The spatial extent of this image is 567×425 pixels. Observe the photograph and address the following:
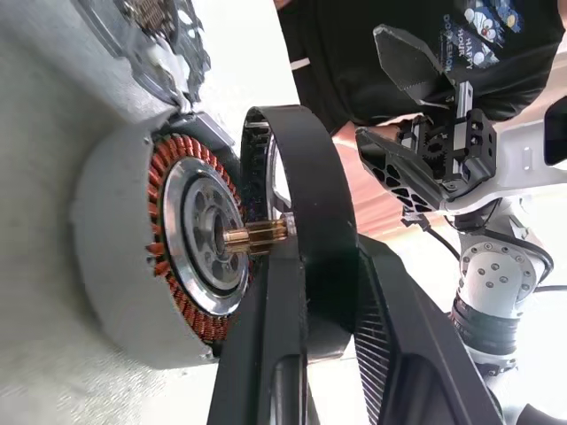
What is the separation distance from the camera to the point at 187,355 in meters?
0.113

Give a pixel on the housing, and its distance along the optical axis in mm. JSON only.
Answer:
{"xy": [133, 258], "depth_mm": 98}

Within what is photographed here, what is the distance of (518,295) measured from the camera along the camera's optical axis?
270 mm

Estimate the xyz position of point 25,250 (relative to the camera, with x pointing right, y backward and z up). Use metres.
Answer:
(-0.066, -0.086, -0.009)

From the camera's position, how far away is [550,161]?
7.29 inches

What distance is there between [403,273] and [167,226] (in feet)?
0.228

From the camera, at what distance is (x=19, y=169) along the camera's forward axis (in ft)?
0.295

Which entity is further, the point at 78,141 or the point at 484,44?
the point at 484,44

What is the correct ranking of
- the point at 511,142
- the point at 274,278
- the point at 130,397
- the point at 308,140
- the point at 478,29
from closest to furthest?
the point at 274,278 < the point at 308,140 < the point at 130,397 < the point at 511,142 < the point at 478,29

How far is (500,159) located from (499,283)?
0.375 ft

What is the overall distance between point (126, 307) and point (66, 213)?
0.106 feet

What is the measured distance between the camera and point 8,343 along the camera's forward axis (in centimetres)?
8.2

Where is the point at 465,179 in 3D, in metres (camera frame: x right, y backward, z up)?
(0.112, -0.212, 0.022)

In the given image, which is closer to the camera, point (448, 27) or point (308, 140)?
point (308, 140)

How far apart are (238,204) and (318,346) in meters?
0.091

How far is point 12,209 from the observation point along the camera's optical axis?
0.086m

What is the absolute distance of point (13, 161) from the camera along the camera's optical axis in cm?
8.9

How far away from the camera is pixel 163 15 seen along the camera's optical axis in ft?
0.406
